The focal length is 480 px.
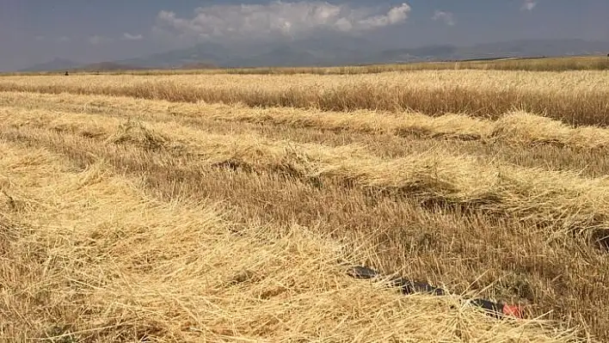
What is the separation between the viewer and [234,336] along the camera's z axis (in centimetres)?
253

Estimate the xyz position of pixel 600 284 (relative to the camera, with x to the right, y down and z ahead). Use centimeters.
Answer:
(194, 74, 313)

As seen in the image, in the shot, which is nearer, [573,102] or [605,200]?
[605,200]

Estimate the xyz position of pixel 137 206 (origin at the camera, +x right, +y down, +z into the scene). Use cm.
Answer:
(-167, 35, 477)

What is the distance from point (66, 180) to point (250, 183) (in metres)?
2.21

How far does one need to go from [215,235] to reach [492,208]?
2706 millimetres

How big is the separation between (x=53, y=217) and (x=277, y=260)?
2465mm

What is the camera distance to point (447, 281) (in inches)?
130

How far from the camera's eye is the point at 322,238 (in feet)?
13.5

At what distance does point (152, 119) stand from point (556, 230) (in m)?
11.3

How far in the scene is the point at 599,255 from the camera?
11.9ft

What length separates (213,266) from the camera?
3.39 metres

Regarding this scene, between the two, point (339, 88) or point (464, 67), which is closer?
point (339, 88)

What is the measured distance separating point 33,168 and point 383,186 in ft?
15.8

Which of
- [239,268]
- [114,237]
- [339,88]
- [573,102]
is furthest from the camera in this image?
[339,88]

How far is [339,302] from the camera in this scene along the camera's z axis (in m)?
2.81

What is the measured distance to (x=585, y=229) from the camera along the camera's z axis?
4125 mm

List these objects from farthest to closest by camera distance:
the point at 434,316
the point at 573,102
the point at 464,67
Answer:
the point at 464,67
the point at 573,102
the point at 434,316

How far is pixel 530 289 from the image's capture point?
10.3ft

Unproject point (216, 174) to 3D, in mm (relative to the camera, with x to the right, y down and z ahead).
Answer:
(-1209, 47, 6551)

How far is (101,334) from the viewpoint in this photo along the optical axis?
2732mm

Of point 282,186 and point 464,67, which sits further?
point 464,67

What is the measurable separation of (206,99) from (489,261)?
16700mm
